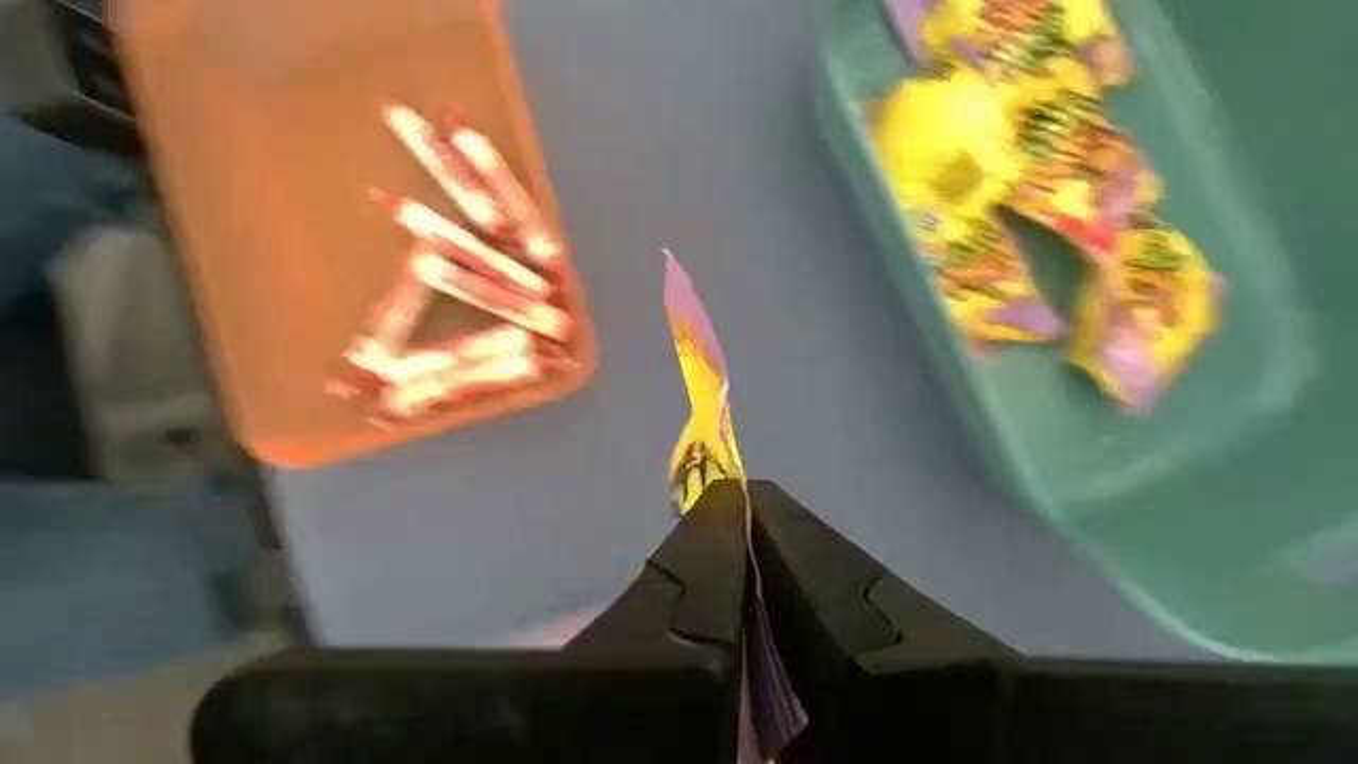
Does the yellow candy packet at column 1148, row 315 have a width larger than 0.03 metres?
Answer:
yes
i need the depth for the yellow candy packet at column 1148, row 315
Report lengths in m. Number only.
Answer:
0.270
